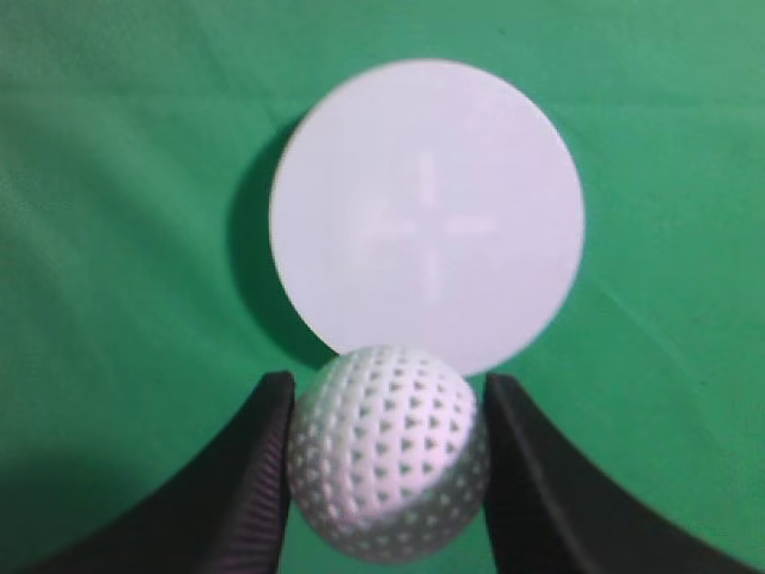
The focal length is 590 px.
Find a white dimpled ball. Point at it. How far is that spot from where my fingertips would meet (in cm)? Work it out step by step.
Where the fingertips would meet: at (393, 422), depth ≈ 12.0 cm
White dimpled ball: at (389, 449), depth ≈ 9.4 cm
Forward = object depth - fingertip depth = 9.4 - 12.0 = -2.6 cm
Right of the fingertips ≈ -0.1 cm
Down from the fingertips ≈ -0.3 cm
Total distance = √(forward² + right² + down²) = √((-2.6)² + (-0.1)² + (-0.3)²) = 2.6 cm
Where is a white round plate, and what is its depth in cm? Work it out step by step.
Pixel: (428, 206)
Edge pixels: (274, 185), (583, 240)
Size in the image = √((583 - 274)² + (240 - 185)²) = 314 px
Physical size ≈ 11.8 cm
Depth = focal length × physical size / size in the image = 590 × 11.8 / 314 = 22.2 cm
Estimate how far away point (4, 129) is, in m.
0.241
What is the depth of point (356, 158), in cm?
22.0
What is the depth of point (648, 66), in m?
0.219
